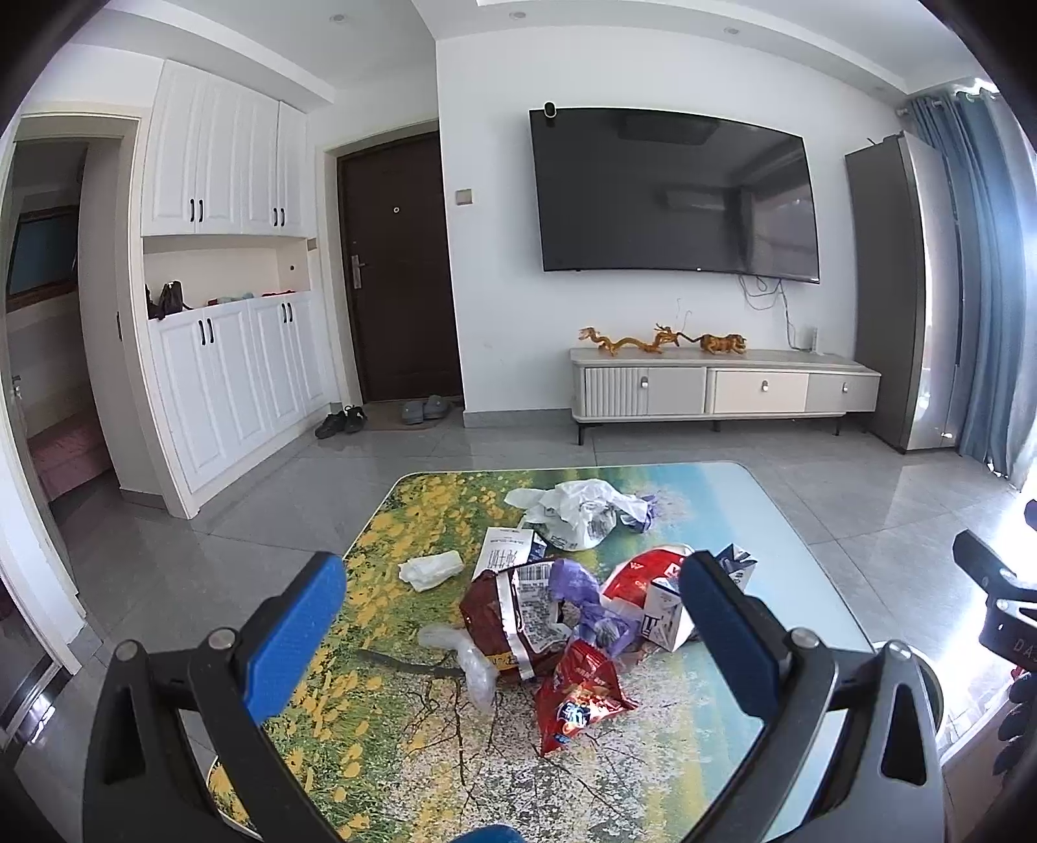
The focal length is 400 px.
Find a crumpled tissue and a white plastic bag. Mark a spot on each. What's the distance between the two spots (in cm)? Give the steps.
Crumpled tissue: at (430, 569), depth ~ 41.9 cm
White plastic bag: at (576, 510), depth ~ 41.8 cm
Offset across the image ~ 17.3 cm
Depth offset = 41.9 - 41.8 = 0.1 cm
Straight-line distance = sqrt(offset across the image**2 + depth offset**2) = sqrt(17.3**2 + 0.1**2) = 17.3 cm
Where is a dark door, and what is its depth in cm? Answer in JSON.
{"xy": [402, 273], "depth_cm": 254.3}
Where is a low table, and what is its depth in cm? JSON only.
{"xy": [415, 764], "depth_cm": 21.1}
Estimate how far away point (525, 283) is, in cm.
190.0
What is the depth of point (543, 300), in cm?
191.4
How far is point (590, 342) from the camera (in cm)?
193.5
